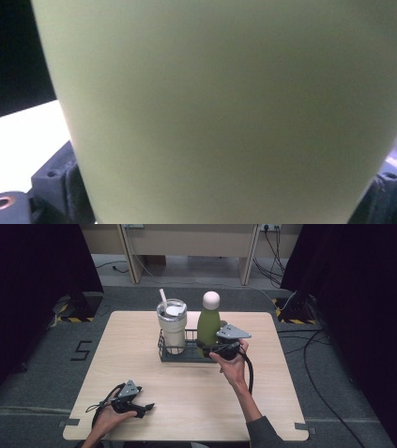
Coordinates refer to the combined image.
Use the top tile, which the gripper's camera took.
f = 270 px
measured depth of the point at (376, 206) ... 6.9 cm.
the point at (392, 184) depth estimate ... 6.7 cm.
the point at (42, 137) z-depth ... 40.9 cm.
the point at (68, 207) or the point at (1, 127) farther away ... The point at (1, 127).
